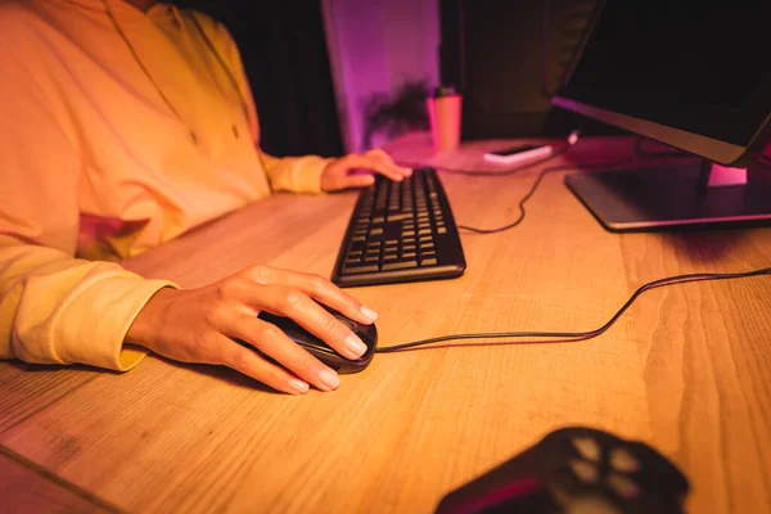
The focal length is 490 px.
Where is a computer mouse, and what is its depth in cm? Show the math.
Position in the image: (327, 348)
Edge pixels: (257, 316), (374, 355)
Apparent size = √((374 − 257)² + (355 − 316)²) = 123 px
Actual size ≈ 10.6 cm
Depth = focal length × actual size / apparent size = 490 × 10.6 / 123 = 42.2 cm
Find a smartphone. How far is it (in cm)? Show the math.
Position in the image: (518, 154)
Edge pixels: (485, 158), (553, 149)
Apparent size = √((553 − 485)² + (158 − 149)²) = 69 px
Actual size ≈ 13.1 cm
Depth = focal length × actual size / apparent size = 490 × 13.1 / 69 = 93.0 cm
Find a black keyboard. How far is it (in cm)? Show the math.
Position in the image: (400, 234)
Edge pixels: (332, 276), (449, 204)
Apparent size = √((449 − 332)² + (276 − 204)²) = 137 px
Actual size ≈ 16.3 cm
Depth = focal length × actual size / apparent size = 490 × 16.3 / 137 = 58.3 cm
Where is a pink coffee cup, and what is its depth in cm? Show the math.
Position in the image: (445, 117)
Edge pixels: (445, 88), (445, 149)
Apparent size = 149 − 88 = 61 px
Actual size ≈ 13.6 cm
Depth = focal length × actual size / apparent size = 490 × 13.6 / 61 = 109.2 cm
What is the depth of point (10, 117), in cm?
60.8
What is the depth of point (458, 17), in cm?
111.2
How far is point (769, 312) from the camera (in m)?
0.42
